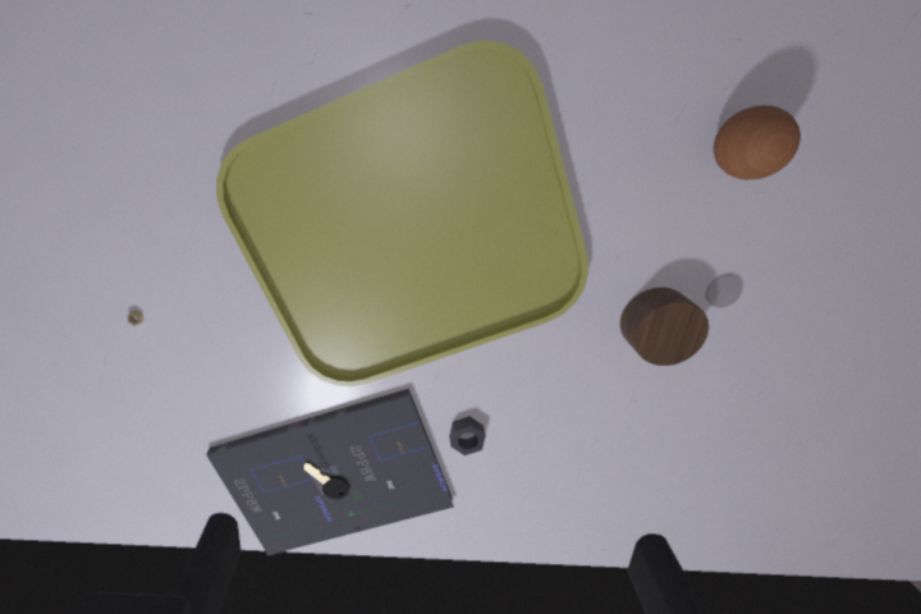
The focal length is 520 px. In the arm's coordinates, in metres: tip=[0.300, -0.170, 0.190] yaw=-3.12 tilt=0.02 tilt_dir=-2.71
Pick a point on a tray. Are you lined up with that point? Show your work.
Tray: at (409, 216)
Spot straight below the gripper: (408, 226)
Gap right in the picture ≈ 0.000 m
Gap up in the picture ≈ 0.006 m
Picture right, in the arm's axes = (cos(yaw), sin(yaw)) = (cos(-3.12), sin(-3.12)) = (-1.000, -0.022)
Picture up, in the arm's axes = (-sin(yaw), cos(yaw)) = (0.022, -1.000)
Move = gap right · picture right + gap up · picture up = 0.000 · (-1.000, -0.022) + 0.006 · (0.022, -1.000) = (0.000, -0.006) m
Goal = tip + move = (0.300, -0.170) + (0.000, -0.006) = (0.300, -0.176) m
Distance to move = √(0.000² + (-0.006)²) = 0.006 m
Lined up (within 0.02 m)? 0.006 < 0.02, so yes
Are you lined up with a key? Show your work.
Key: at (329, 482)
Spot straight below the gripper: (408, 226)
Gap right in the picture ≈ -0.055 m
Gap up in the picture ≈ -0.217 m
Picture right, in the arm's axes = (cos(yaw), sin(yaw)) = (cos(-3.12), sin(-3.12)) = (-1.000, -0.022)
Picture up, in the arm's axes = (-sin(yaw), cos(yaw)) = (0.022, -1.000)
Move = gap right · picture right + gap up · picture up = -0.055 · (-1.000, -0.022) + (-0.217) · (0.022, -1.000) = (0.050, 0.218) m
Goal = tip + move = (0.300, -0.170) + (0.050, 0.218) = (0.350, 0.048) m
Distance to move = √(0.050² + 0.218²) = 0.224 m
Lined up (within 0.02 m)? 0.224 ≥ 0.02, so no
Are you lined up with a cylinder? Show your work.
Cylinder: at (664, 326)
Spot straight below the gripper: (408, 226)
Gap right in the picture ≈ 0.177 m
Gap up in the picture ≈ -0.057 m
Picture right, in the arm's axes = (cos(yaw), sin(yaw)) = (cos(-3.12), sin(-3.12)) = (-1.000, -0.022)
Picture up, in the arm's axes = (-sin(yaw), cos(yaw)) = (0.022, -1.000)
Move = gap right · picture right + gap up · picture up = 0.177 · (-1.000, -0.022) + (-0.057) · (0.022, -1.000) = (-0.178, 0.053) m
Goal = tip + move = (0.300, -0.170) + (-0.178, 0.053) = (0.122, -0.117) m
Distance to move = √((-0.178)² + 0.053²) = 0.186 m
Lined up (within 0.02 m)? 0.186 ≥ 0.02, so no
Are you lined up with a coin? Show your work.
Coin: at (724, 291)
Spot straight below the gripper: (408, 226)
Gap right in the picture ≈ 0.227 m
Gap up in the picture ≈ -0.038 m
Picture right, in the arm's axes = (cos(yaw), sin(yaw)) = (cos(-3.12), sin(-3.12)) = (-1.000, -0.022)
Picture up, in the arm's axes = (-sin(yaw), cos(yaw)) = (0.022, -1.000)
Move = gap right · picture right + gap up · picture up = 0.227 · (-1.000, -0.022) + (-0.038) · (0.022, -1.000) = (-0.228, 0.033) m
Goal = tip + move = (0.300, -0.170) + (-0.228, 0.033) = (0.072, -0.137) m
Distance to move = √((-0.228)² + 0.033²) = 0.230 m
Lined up (within 0.02 m)? 0.230 ≥ 0.02, so no
